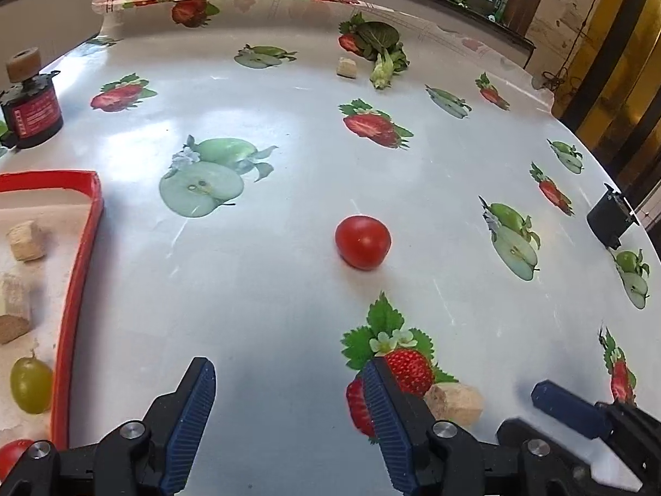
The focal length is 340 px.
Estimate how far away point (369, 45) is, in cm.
41.7
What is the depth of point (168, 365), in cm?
15.9
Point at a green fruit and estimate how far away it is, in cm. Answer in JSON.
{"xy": [30, 376], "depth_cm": 11.8}
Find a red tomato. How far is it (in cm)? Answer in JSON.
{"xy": [364, 241], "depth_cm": 19.1}
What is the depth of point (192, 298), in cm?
18.1
